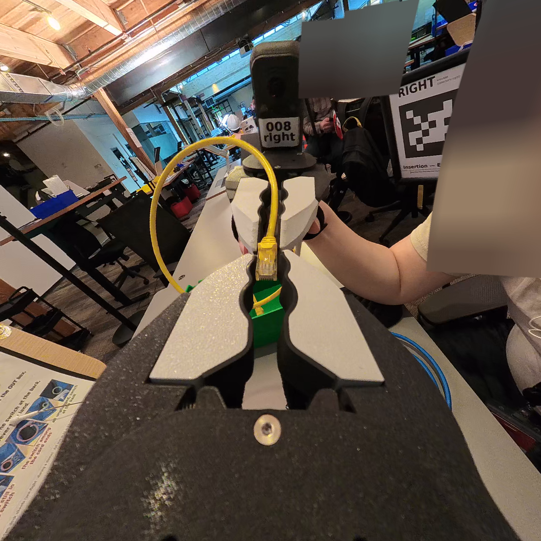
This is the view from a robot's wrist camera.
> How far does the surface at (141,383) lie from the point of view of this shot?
About 62 mm.
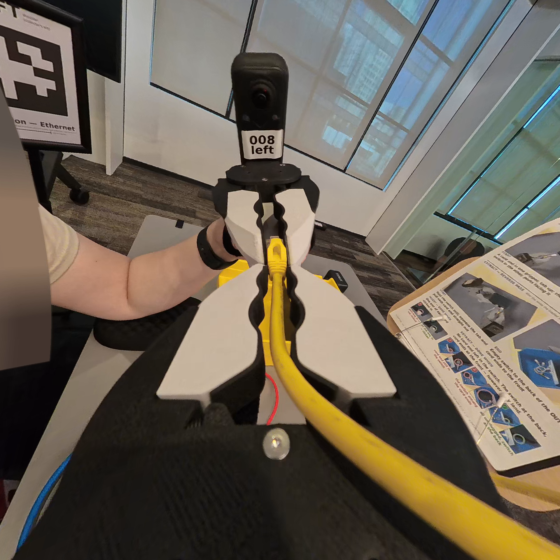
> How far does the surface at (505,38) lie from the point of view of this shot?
About 2412 mm.
